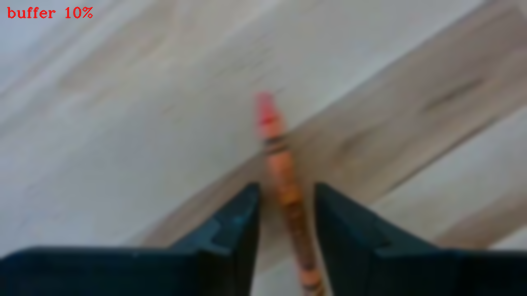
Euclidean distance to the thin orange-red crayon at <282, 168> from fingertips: 1.3cm
